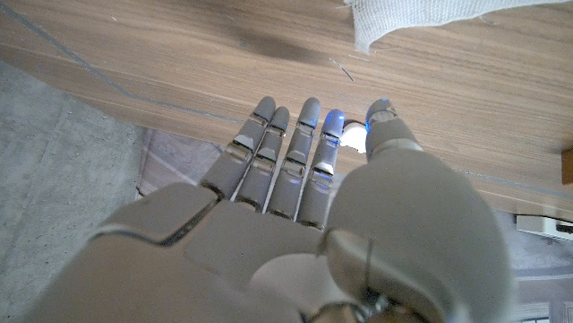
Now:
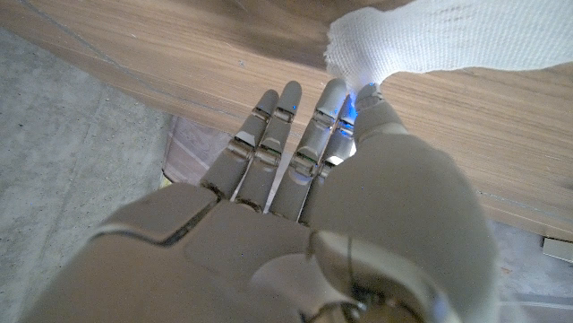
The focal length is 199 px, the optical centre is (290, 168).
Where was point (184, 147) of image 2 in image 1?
[162, 161]
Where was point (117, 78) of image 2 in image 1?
[84, 84]
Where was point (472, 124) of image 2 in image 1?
[477, 89]
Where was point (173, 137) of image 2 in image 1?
[148, 151]
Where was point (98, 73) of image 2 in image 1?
[60, 80]
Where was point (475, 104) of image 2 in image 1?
[486, 63]
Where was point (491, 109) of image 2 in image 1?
[500, 67]
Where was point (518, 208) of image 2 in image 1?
[499, 185]
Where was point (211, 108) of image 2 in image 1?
[196, 111]
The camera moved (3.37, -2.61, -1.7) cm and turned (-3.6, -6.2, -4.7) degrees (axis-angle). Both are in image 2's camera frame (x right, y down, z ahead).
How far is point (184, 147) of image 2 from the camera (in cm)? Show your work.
Match in image 1: (162, 161)
Lens distortion: small
With the camera's turn undone = (162, 161) rotated by (3.6, 6.2, 4.7) degrees = (191, 140)
Parallax in x = 191 - 184 = 7 px, too small to triangulate
Depth ≈ 69.6 cm
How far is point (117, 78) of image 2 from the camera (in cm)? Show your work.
Match in image 1: (84, 84)
Lens distortion: small, but non-square pixels can throw off triangulation
Depth ≈ 44.0 cm
